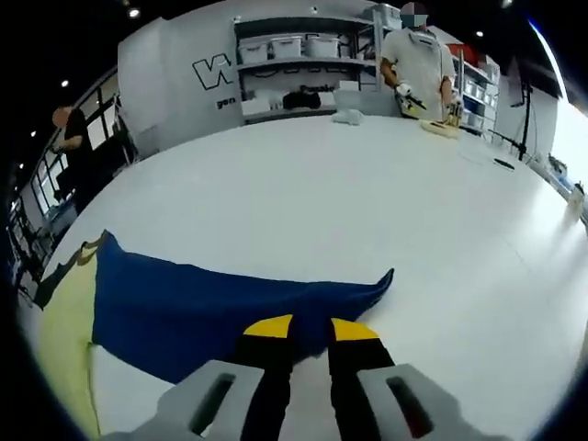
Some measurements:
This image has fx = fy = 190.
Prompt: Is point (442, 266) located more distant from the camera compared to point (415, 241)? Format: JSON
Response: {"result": false}

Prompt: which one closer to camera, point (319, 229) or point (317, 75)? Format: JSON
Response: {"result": "point (319, 229)"}

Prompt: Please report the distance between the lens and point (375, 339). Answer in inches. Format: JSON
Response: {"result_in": 3.1}

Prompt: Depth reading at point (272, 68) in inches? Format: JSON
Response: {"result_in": 67.7}

